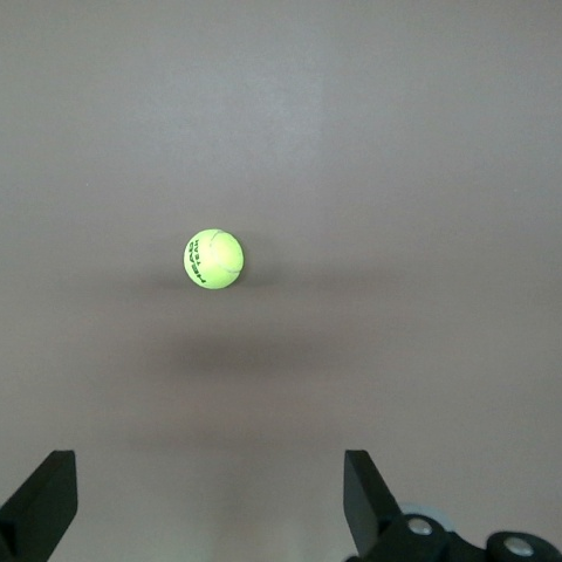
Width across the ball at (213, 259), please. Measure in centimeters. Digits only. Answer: 6.6
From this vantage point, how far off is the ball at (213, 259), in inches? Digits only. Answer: 19.1
